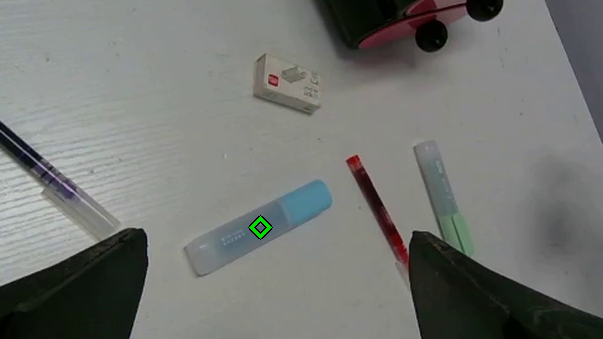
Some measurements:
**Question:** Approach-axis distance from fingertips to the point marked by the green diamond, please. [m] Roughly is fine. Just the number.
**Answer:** 0.11

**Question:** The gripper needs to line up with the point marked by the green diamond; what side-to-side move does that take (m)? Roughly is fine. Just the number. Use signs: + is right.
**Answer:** -0.02

